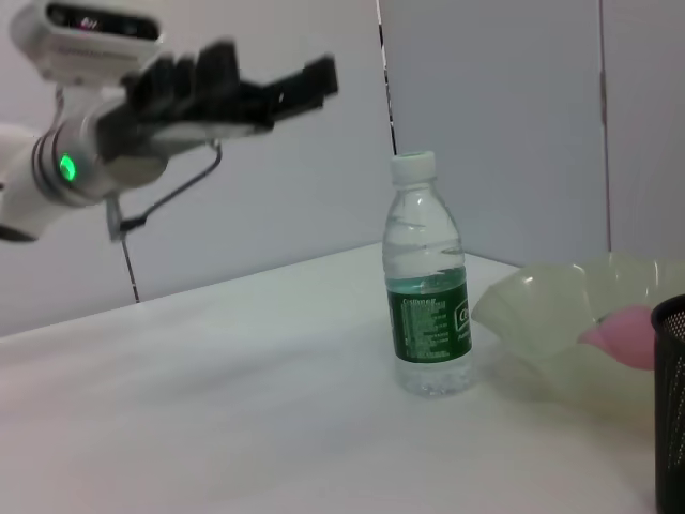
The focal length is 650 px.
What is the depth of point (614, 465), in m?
0.375
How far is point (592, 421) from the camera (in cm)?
42.3
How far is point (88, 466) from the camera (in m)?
0.454
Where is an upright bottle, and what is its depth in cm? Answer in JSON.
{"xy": [430, 282], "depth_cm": 45.0}
